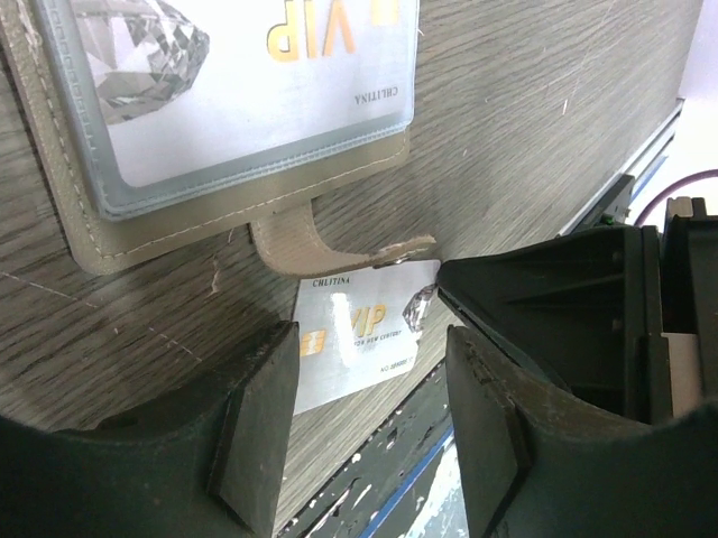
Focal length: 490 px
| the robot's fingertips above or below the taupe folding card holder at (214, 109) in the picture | below |
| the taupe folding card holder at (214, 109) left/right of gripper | left |
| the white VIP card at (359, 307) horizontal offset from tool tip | left by 0.4 cm |
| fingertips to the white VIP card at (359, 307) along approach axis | 2.1 cm |
